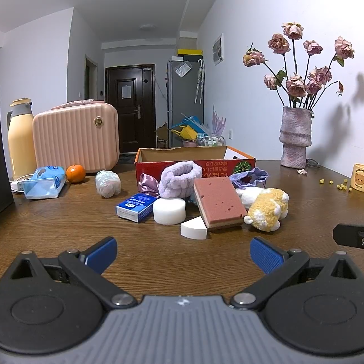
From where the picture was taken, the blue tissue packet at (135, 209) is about 0.375 metres away.
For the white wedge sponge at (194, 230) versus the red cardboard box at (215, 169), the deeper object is the red cardboard box.
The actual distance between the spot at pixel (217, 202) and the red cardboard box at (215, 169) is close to 0.207 metres.
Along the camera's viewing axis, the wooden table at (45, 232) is 0.327 metres out.
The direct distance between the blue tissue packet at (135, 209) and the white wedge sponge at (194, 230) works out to 0.119 metres.
